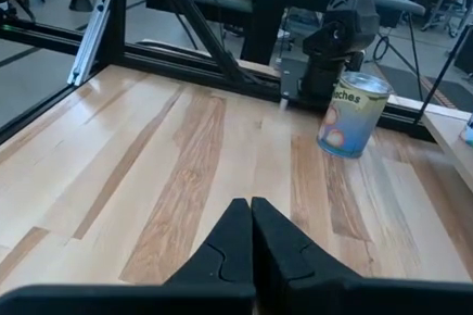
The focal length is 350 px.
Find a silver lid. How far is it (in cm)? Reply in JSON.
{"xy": [368, 83], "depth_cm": 45.6}
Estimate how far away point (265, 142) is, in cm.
48.6
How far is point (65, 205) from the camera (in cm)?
32.8
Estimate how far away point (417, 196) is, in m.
0.436
